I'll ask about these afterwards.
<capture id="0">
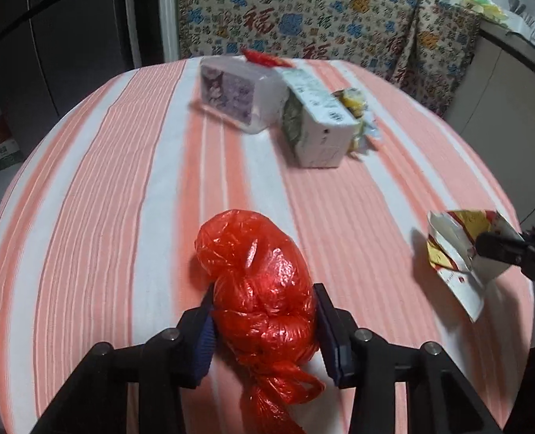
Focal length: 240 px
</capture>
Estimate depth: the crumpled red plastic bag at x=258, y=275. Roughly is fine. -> 0.10 metres
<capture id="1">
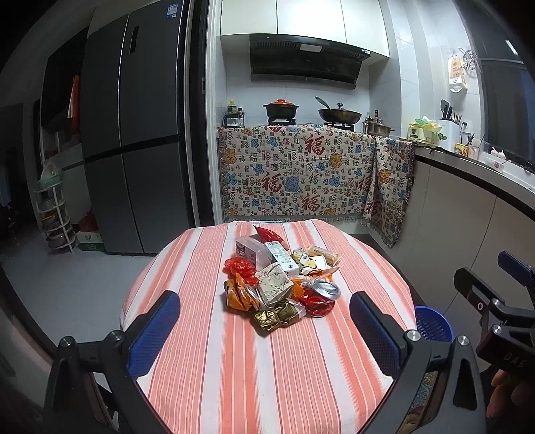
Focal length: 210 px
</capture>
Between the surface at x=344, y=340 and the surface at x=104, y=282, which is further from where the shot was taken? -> the surface at x=104, y=282
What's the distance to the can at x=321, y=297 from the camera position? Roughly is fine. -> 0.34 metres
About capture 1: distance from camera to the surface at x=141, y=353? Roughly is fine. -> 0.06 metres
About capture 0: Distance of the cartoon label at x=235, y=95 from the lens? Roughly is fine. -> 0.19 metres
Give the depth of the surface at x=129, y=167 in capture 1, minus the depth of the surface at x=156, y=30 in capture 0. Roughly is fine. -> 0.42 metres
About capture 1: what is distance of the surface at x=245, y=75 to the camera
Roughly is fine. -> 1.25 metres
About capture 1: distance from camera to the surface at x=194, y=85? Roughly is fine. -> 0.79 metres
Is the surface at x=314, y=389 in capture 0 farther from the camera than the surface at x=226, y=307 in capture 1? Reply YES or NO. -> NO
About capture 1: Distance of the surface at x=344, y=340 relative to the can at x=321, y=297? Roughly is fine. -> 0.09 metres
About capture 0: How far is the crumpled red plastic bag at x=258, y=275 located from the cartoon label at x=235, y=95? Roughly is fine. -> 0.17 metres
